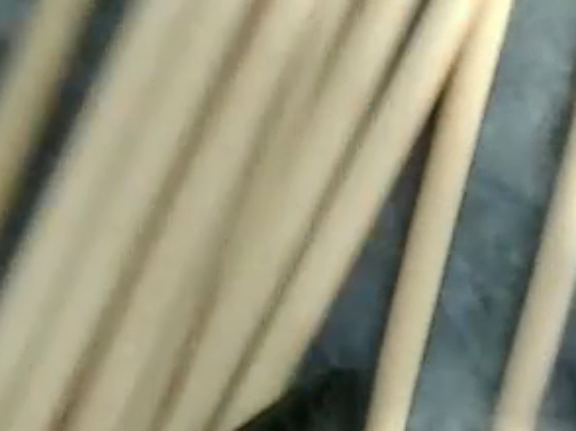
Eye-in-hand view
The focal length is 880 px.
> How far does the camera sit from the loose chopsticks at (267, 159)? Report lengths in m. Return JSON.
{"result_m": 0.12}
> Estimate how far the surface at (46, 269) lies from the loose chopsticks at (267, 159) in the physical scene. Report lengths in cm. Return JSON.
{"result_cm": 3}
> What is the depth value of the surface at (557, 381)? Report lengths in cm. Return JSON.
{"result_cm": 12}
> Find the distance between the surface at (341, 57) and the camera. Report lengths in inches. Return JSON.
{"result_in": 4}
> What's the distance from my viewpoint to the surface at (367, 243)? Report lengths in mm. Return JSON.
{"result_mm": 118}
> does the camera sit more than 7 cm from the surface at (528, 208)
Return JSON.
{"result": true}
